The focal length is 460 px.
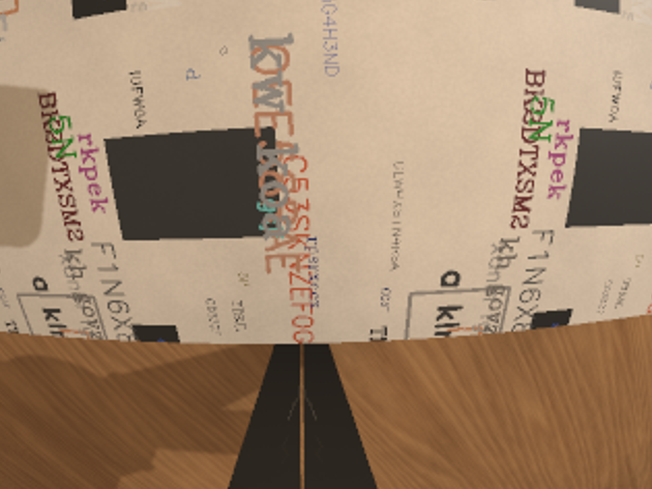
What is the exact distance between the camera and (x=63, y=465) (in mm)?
158

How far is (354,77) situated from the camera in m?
0.085

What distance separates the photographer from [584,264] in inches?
4.14

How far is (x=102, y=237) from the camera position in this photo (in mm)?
98

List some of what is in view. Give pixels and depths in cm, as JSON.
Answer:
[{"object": "book", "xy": [301, 75], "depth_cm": 8.4}]

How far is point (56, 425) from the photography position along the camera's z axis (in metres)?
0.146

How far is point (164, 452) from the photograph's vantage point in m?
0.150

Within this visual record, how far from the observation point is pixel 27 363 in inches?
5.18
